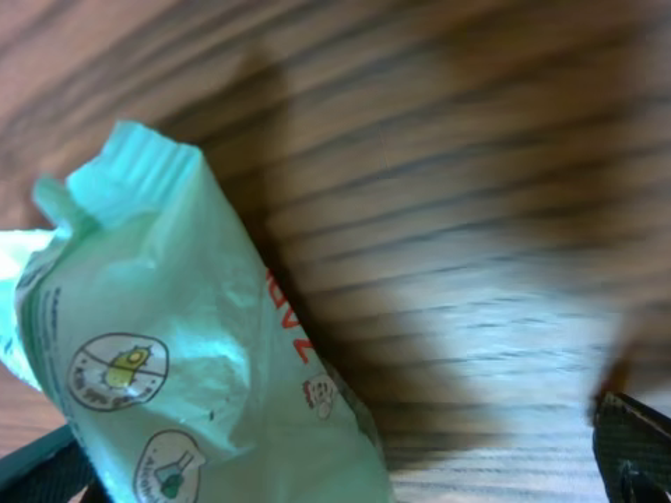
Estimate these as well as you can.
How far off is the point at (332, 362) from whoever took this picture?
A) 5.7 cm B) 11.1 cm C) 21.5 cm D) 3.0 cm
B

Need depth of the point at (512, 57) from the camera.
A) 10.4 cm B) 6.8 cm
B

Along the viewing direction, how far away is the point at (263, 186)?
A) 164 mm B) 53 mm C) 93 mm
C

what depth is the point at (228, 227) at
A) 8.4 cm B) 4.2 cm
A

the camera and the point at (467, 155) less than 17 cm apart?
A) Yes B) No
A

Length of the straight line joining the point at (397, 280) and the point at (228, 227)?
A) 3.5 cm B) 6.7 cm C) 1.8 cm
A

